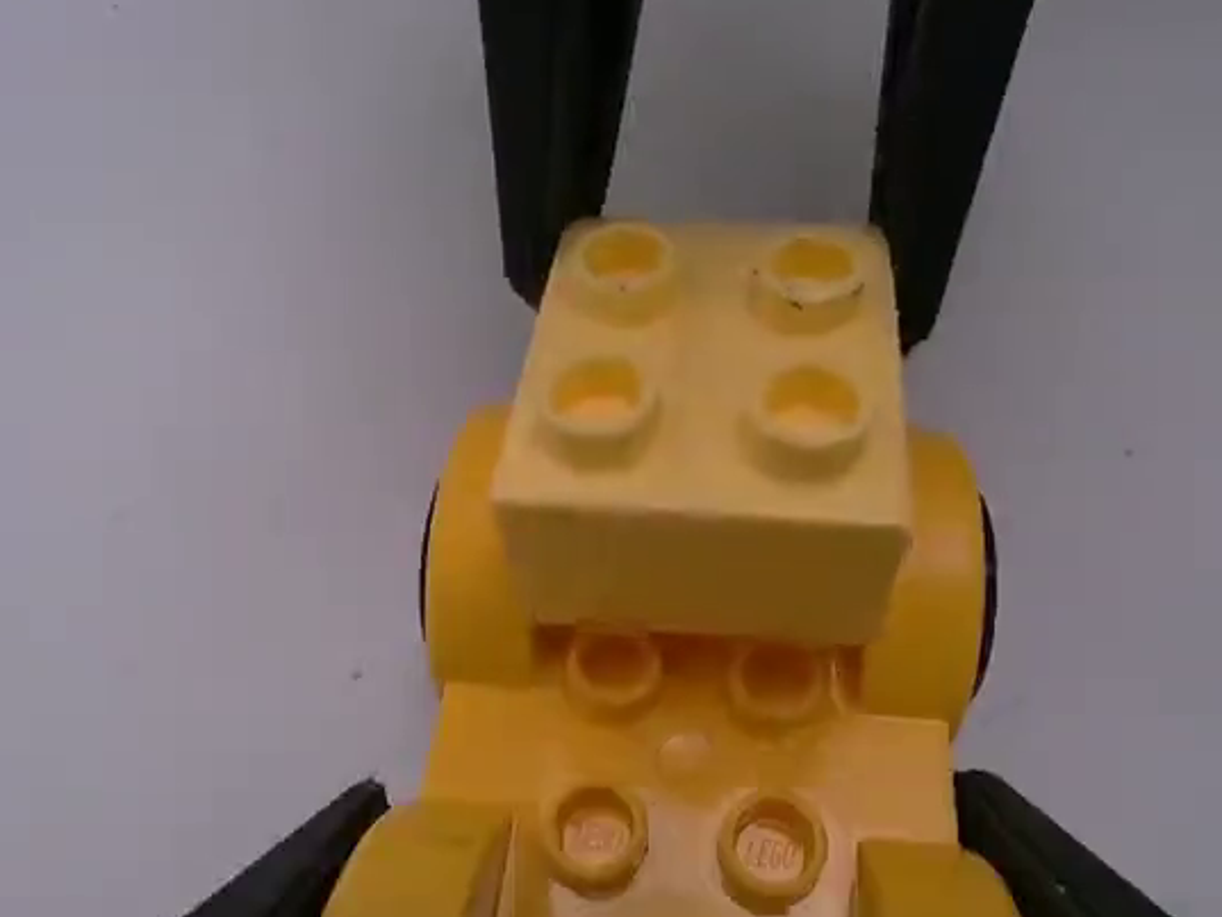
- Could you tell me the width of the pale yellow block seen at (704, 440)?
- 3.3 cm
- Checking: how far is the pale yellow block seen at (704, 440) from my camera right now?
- 7.2 cm
